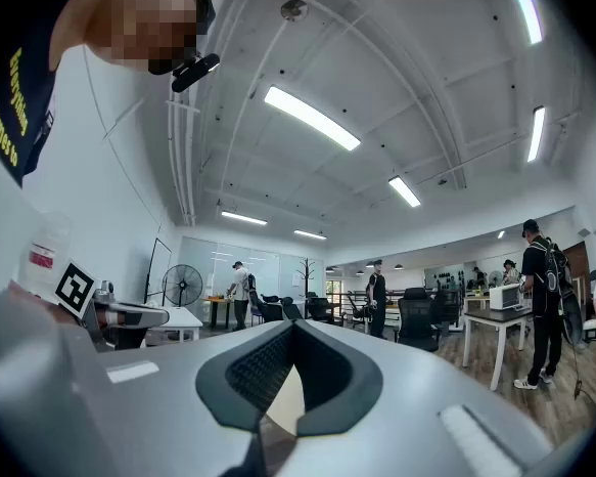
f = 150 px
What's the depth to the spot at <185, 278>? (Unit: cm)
268.2 centimetres
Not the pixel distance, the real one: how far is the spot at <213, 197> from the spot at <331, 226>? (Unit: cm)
437.1 centimetres
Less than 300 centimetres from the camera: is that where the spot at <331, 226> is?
nope
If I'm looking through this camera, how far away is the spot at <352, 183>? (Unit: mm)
3705 millimetres
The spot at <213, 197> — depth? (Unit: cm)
417.5 centimetres
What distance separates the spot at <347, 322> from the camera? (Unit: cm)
449.6 centimetres
